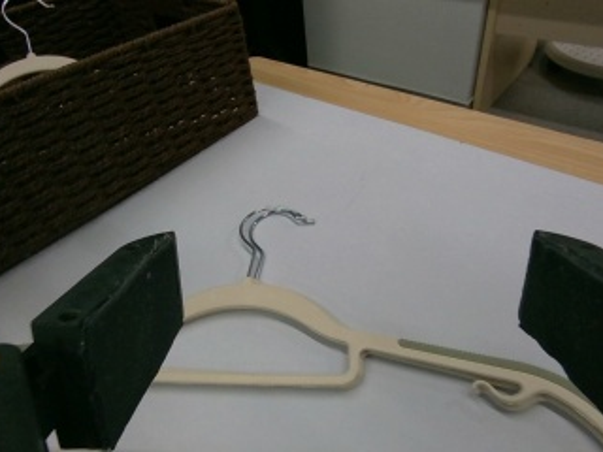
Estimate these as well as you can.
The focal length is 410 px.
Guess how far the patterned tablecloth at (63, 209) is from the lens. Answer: Not visible
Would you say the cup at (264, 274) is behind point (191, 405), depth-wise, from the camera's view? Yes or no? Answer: No cup in view
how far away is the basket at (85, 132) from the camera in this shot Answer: ~13.1 in
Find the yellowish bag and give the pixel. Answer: No yellowish bag in view
